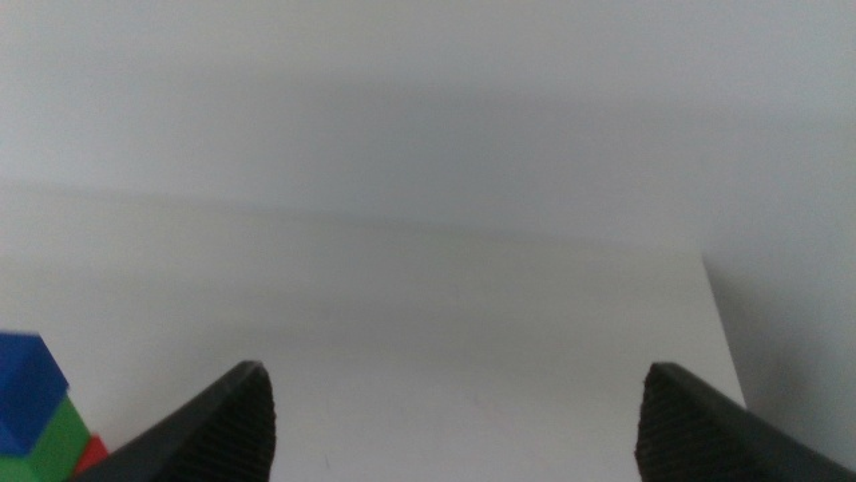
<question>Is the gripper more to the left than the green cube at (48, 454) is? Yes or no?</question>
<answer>no</answer>
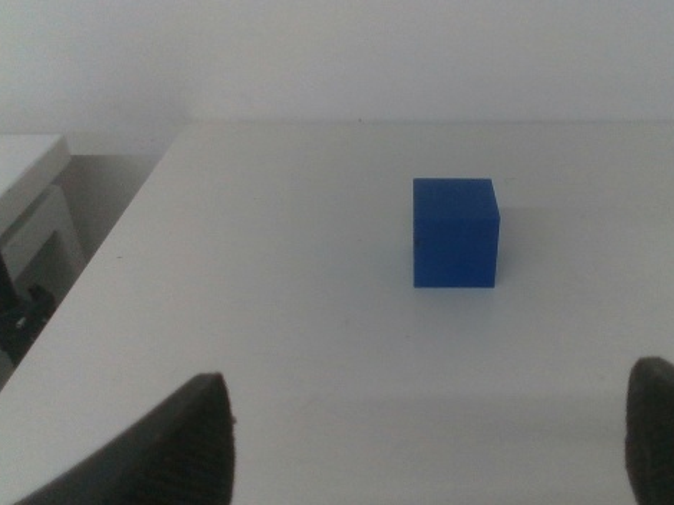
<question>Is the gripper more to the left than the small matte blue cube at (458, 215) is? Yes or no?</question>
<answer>yes</answer>
